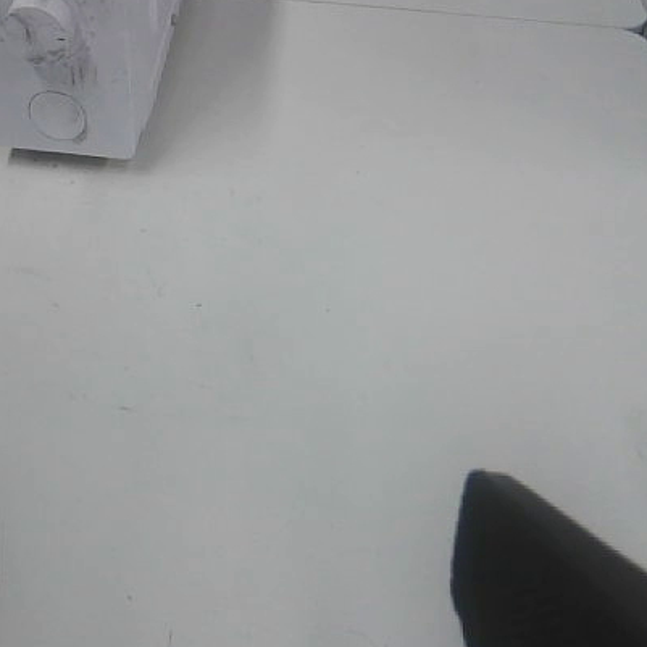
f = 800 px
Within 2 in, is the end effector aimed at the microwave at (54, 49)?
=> no
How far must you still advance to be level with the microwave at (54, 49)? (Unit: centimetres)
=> 36.7 cm
